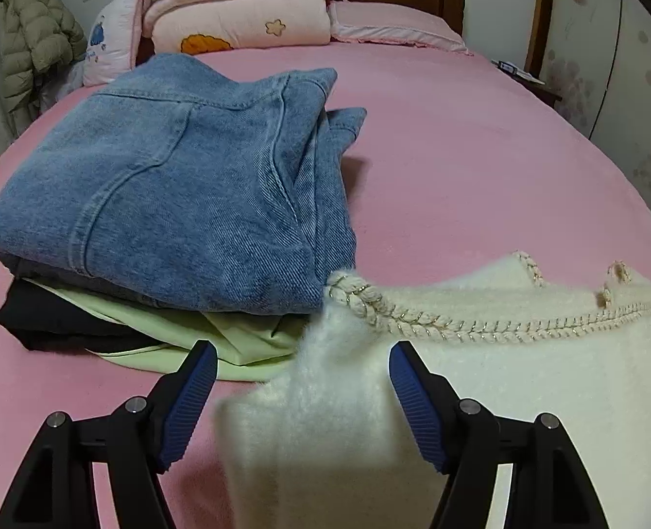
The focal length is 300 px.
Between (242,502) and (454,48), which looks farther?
(454,48)

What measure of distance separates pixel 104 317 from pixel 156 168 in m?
0.093

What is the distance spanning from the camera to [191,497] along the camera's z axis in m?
0.104

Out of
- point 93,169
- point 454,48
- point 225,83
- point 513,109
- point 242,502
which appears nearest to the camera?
point 242,502

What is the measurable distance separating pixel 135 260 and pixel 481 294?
0.191m

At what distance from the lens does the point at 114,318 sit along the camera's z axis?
13.3 cm

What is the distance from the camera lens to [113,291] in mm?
134

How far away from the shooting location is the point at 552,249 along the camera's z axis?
226 millimetres

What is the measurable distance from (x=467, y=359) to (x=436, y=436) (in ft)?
0.288

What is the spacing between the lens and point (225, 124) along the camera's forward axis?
19.9 centimetres

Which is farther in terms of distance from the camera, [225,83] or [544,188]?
[544,188]

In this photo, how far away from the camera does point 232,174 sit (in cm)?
16.1

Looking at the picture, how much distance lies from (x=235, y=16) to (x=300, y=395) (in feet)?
3.330

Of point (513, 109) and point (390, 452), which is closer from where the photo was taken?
point (390, 452)

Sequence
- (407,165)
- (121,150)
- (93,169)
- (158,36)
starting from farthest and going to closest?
(158,36) → (407,165) → (121,150) → (93,169)

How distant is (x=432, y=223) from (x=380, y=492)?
0.201m

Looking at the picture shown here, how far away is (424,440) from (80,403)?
0.628 ft

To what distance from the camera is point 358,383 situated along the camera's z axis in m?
0.125

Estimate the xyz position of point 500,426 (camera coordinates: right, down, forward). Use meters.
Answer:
(0.052, 0.046, 0.066)

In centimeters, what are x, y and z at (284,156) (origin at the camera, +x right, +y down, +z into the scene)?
(-2.3, -6.3, 16.4)

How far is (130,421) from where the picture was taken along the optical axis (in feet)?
0.189

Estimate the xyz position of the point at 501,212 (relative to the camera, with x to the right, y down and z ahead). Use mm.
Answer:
(174, -52, 256)

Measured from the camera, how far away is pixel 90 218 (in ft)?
0.376
